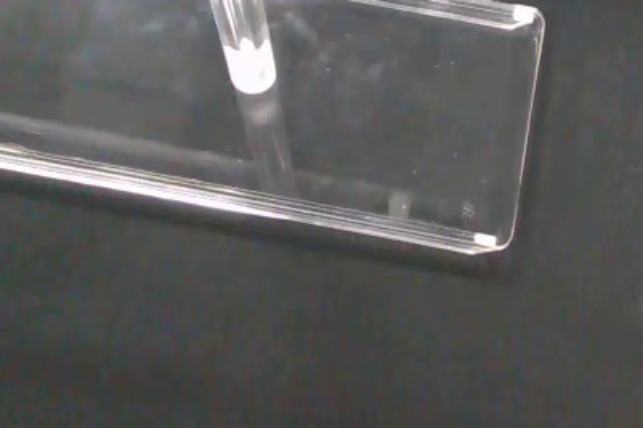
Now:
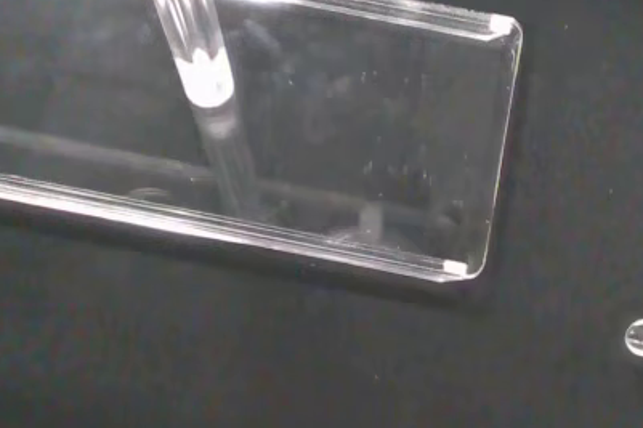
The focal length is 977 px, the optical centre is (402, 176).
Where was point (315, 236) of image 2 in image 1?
[353, 212]
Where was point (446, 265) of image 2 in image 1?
[476, 237]
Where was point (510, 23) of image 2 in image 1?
[533, 12]
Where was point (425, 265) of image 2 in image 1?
[457, 237]
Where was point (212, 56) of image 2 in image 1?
[257, 45]
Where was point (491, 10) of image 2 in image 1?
[514, 1]
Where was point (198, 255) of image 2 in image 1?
[244, 230]
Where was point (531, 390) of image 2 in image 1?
[557, 352]
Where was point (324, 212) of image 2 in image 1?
[361, 190]
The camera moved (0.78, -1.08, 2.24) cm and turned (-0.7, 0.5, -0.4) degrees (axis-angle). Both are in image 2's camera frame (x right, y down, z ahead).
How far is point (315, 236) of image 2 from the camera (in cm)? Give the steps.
In image 1: (353, 212)
Lens distortion: small
With the camera's turn undone = (353, 212) rotated by (0.7, -0.5, 0.4) degrees = (344, 200)
Disparity in y = 200 − 236 = -36 px
Pixels from centre = 200 − 176 = 24 px
Depth = (focal length × move down − pixels from centre × move ahead) / disparity = (977 × (-1.08) − 24 × 2.24) / (-36) = (-1055.16 − 53.76) / (-36) = -1108.92 / (-36) = 30.8 cm
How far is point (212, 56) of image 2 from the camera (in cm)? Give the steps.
In image 1: (257, 45)
Lens distortion: small
With the camera's turn undone = (257, 45) rotated by (0.7, -0.5, 0.4) degrees = (249, 32)
Disparity in x = 249 − 212 = 37 px
Pixels from centre = 249 − 402 = -153 px
Depth = (focal length × move right − pixels from centre × move ahead) / disparity = (977 × 0.78 − (-153) × 2.24) / 37 = (762.06 − (-342.72)) / 37 = 1104.78 / 37 = 29.9 cm
